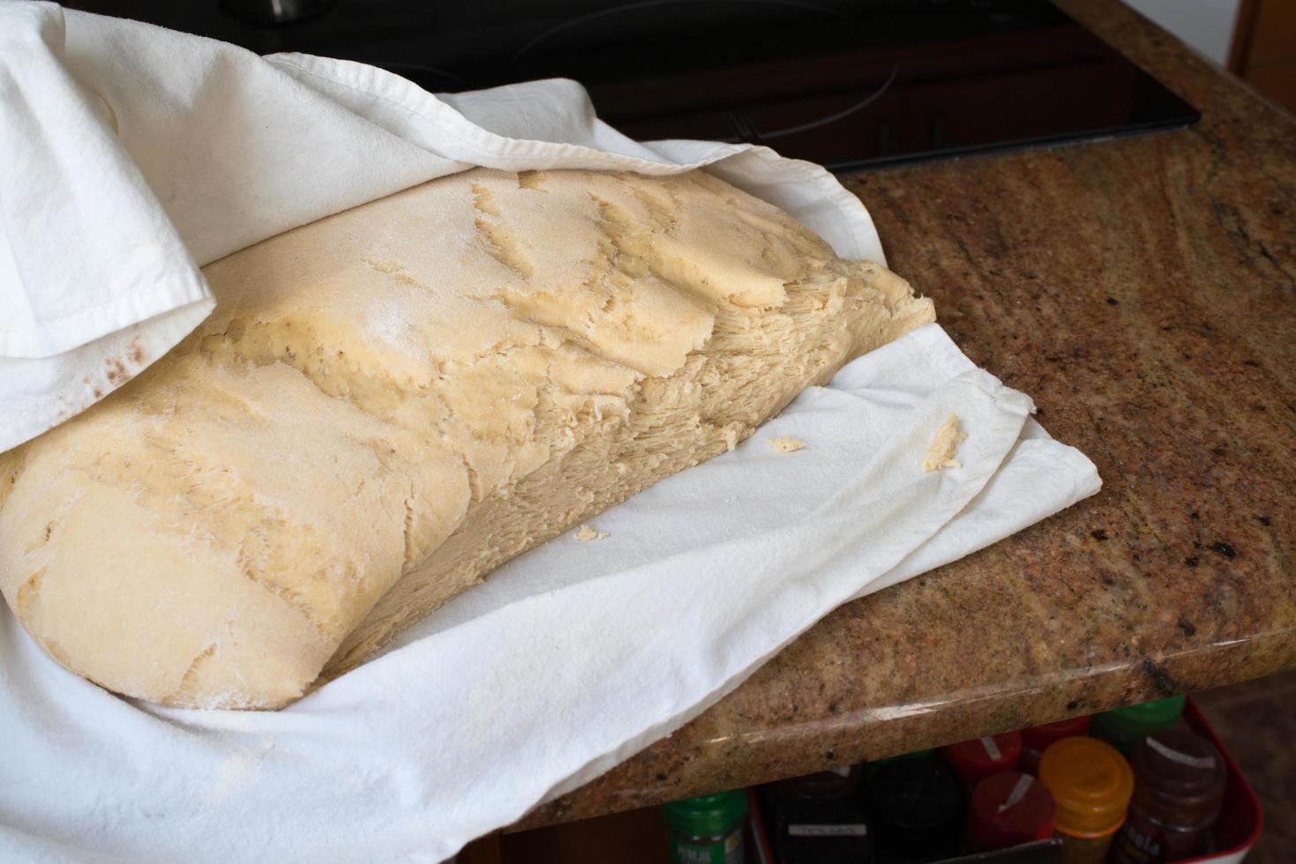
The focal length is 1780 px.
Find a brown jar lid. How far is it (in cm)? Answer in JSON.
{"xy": [1179, 778], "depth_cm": 83.6}
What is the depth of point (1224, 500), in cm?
72.4
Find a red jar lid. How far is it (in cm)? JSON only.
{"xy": [1010, 811], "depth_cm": 79.6}
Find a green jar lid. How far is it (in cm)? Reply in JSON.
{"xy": [1146, 717], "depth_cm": 85.9}
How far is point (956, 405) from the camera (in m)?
0.736
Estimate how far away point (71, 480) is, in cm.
65.9
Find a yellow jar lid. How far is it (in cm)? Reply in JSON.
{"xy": [1086, 785], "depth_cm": 82.0}
